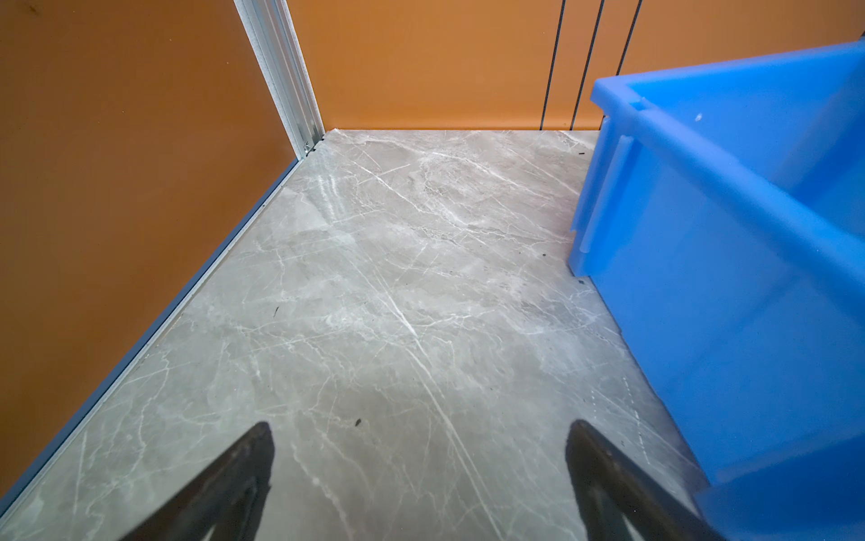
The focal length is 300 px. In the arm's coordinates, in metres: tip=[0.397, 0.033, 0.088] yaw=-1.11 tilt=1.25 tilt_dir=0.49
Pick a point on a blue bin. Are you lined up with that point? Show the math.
Blue bin: pixel (719, 250)
Spot straight below the gripper: (435, 495)
Offset right in the image ~ 0.112 m
Offset up in the image ~ 0.052 m
Image right, in the arm's axes = (cos(yaw), sin(yaw)) = (cos(-1.11), sin(-1.11)) = (0.445, -0.896)
Image up, in the arm's axes = (-sin(yaw), cos(yaw)) = (0.896, 0.445)
Move = offset right * image right + offset up * image up = 0.112 * (0.445, -0.896) + 0.052 * (0.896, 0.445) = (0.096, -0.077) m
Goal = tip + move = (0.397, 0.033) + (0.096, -0.077) = (0.493, -0.044) m
Distance to move = sqrt(0.096**2 + (-0.077)**2) = 0.123 m
Lined up (within 0.02 m)? 0.123 >= 0.02, so no
